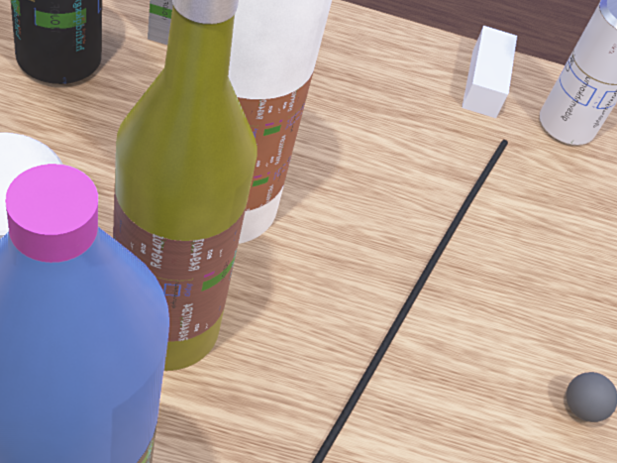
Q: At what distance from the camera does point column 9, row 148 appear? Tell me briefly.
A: 57.9 cm, roughly.
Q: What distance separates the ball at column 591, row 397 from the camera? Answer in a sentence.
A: The depth is 63.2 cm.
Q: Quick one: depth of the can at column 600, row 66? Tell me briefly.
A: Roughly 75.0 cm.
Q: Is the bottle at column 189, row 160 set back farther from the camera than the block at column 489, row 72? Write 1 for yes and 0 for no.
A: 0
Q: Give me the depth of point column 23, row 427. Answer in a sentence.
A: I'd estimate 34.3 cm.
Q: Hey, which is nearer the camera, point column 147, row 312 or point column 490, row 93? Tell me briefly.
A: Point column 147, row 312, I think.
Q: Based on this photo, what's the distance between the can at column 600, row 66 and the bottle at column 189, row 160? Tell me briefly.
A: 42.6 cm
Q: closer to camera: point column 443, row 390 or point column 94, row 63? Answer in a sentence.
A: Point column 443, row 390 is in front.
